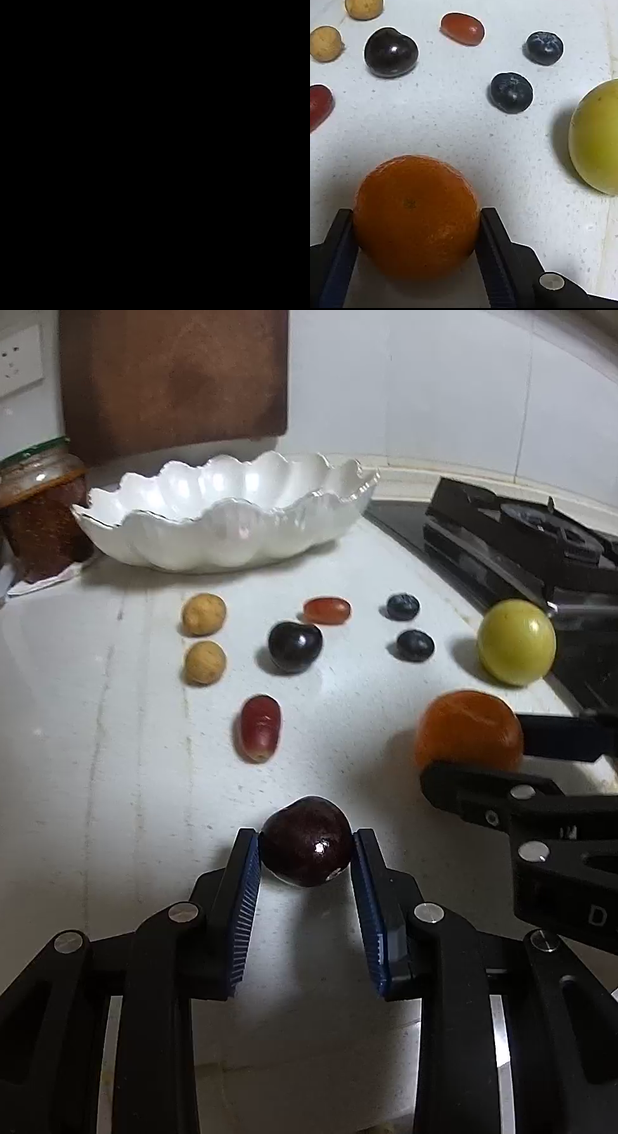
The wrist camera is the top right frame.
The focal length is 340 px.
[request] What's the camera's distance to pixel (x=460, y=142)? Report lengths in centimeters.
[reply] 16 centimeters
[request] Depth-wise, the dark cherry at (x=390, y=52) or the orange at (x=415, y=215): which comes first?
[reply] the orange
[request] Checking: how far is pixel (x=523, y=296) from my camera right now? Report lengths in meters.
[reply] 0.08 meters
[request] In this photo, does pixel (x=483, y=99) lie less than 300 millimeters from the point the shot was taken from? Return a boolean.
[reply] true
